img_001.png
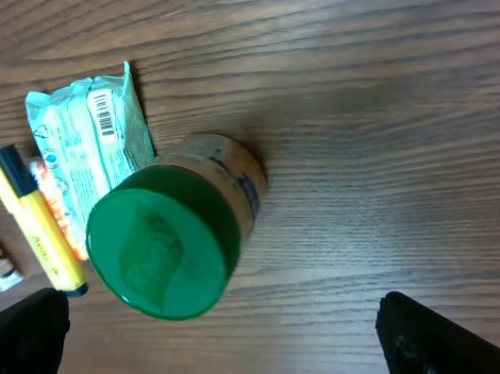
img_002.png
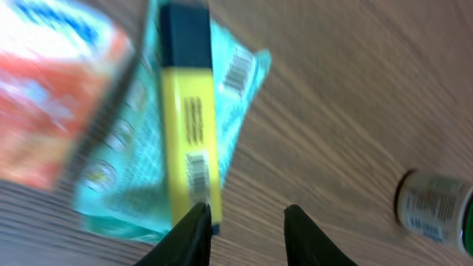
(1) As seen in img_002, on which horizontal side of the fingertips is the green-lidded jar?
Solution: right
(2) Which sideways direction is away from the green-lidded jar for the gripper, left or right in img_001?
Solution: right
